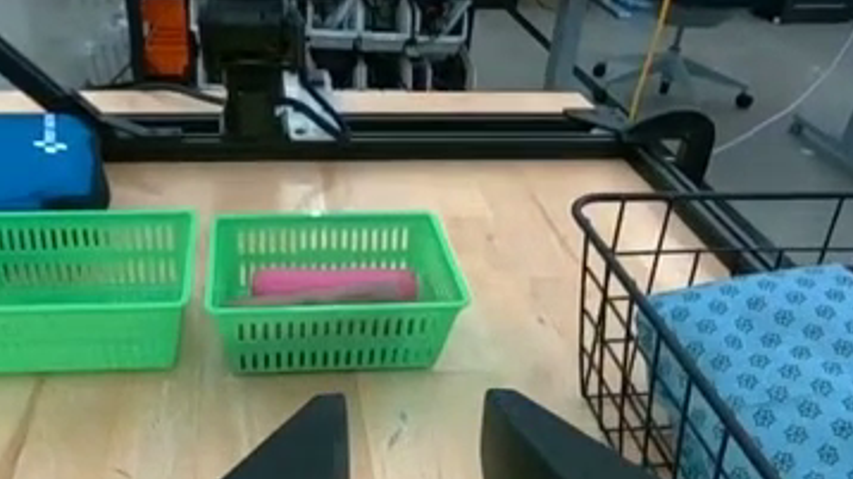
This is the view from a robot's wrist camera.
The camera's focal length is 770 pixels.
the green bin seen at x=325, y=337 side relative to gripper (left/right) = Left
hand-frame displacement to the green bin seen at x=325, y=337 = 0.019 m left, 0.128 m down and 0.314 m forward
